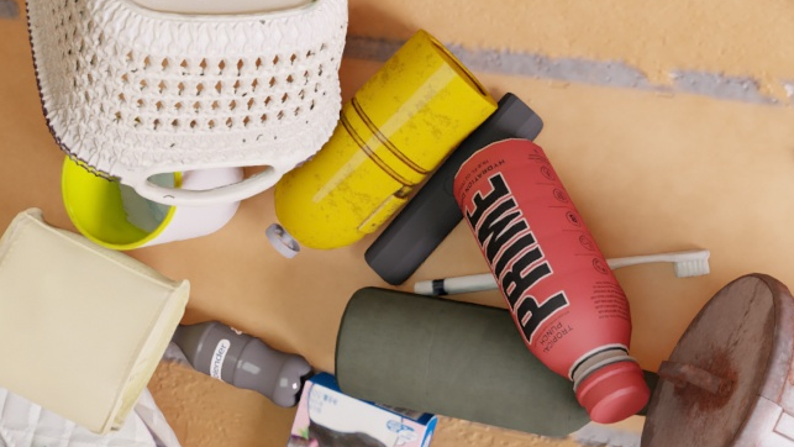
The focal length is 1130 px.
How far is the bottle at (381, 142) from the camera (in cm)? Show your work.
Edges: (459, 60), (277, 249)
Physical size ≈ 16.7 cm
Size in the image = √((459 - 277)² + (249 - 60)²) = 262 px
Depth = focal length · physical size / size in the image = 1130 · 16.7 / 262 = 72.0 cm
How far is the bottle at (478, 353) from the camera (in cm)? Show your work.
Edges: (335, 367), (587, 414)
Physical size ≈ 15.7 cm
Size in the image = √((587 - 335)² + (414 - 367)²) = 256 px
Depth = focal length · physical size / size in the image = 1130 · 15.7 / 256 = 69.3 cm
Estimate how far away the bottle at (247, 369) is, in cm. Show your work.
Edges: (174, 333), (302, 386)
Physical size ≈ 9.4 cm
Size in the image = √((302 - 174)² + (386 - 333)²) = 139 px
Depth = focal length · physical size / size in the image = 1130 · 9.4 / 139 = 76.4 cm
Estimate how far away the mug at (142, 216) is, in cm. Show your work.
Edges: (61, 197), (238, 207)
Physical size ≈ 11.6 cm
Size in the image = √((238 - 61)² + (207 - 197)²) = 177 px
Depth = focal length · physical size / size in the image = 1130 · 11.6 / 177 = 74.1 cm
